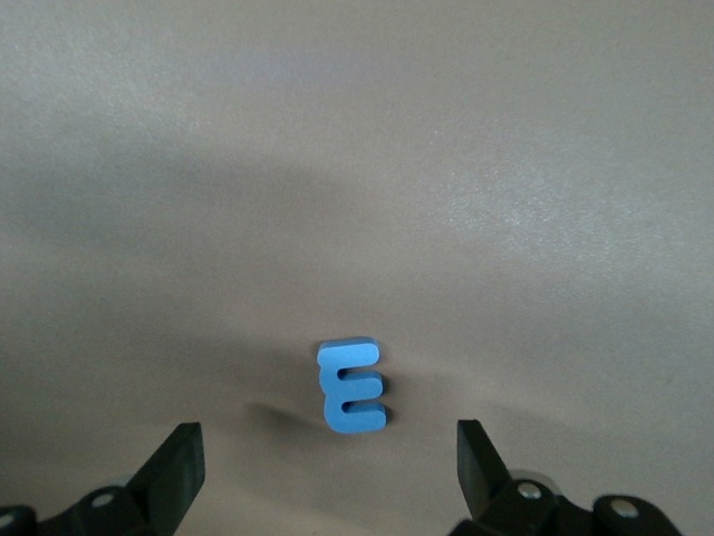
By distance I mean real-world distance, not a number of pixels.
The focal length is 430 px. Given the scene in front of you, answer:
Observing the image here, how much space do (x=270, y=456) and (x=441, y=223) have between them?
0.386 ft

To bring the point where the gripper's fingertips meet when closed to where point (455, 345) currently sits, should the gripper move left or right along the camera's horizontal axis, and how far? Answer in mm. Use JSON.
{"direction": "right", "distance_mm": 49}

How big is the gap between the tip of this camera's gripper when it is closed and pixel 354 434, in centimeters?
1.9

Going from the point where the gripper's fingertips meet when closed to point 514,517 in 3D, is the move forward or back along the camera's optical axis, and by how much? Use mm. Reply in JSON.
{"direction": "back", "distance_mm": 69}

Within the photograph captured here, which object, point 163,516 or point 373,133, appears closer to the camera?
point 163,516

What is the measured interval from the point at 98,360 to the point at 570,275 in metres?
0.191

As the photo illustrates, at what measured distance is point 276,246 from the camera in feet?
0.544

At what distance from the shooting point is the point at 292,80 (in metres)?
0.157

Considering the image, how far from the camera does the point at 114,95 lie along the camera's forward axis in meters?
0.156

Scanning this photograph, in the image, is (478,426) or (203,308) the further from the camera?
(203,308)

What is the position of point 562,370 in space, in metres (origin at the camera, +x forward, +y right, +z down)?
(0.175, 0.083, 0.041)

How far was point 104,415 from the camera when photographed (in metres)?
0.175

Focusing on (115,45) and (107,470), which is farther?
(107,470)

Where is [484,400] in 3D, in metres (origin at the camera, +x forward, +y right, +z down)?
(0.177, 0.051, 0.053)

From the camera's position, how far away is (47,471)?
178 mm

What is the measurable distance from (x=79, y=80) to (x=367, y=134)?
0.106 metres

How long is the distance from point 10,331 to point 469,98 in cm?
19.9

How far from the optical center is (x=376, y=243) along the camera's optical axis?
0.166 m

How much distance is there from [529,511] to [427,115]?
0.129 meters

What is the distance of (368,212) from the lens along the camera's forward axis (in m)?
0.165

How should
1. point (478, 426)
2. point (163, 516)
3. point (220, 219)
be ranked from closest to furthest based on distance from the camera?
point (163, 516)
point (478, 426)
point (220, 219)

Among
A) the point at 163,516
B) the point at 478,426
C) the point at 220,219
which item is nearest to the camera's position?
the point at 163,516

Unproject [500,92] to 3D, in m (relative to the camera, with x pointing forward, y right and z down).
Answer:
(0.159, 0.052, -0.066)

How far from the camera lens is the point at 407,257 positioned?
16.7cm

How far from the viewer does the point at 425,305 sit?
0.558 feet

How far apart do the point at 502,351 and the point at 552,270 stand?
37 millimetres

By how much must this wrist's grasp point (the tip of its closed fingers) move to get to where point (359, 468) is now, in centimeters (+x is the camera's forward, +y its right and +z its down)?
(1.7, 1.1, 2.3)
